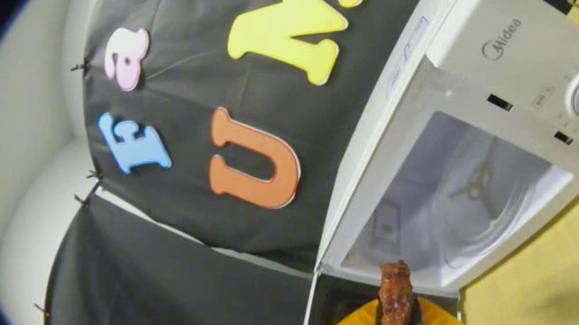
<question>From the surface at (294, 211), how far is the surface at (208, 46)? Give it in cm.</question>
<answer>62.9 centimetres</answer>
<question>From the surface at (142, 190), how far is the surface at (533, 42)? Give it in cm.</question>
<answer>133.9 centimetres</answer>
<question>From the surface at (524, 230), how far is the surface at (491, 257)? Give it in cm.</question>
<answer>7.0 centimetres</answer>
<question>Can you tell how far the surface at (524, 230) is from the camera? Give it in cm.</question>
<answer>25.1 centimetres</answer>
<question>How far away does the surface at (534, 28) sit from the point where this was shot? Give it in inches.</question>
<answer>4.3 inches</answer>
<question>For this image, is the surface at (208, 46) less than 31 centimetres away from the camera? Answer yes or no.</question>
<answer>no</answer>
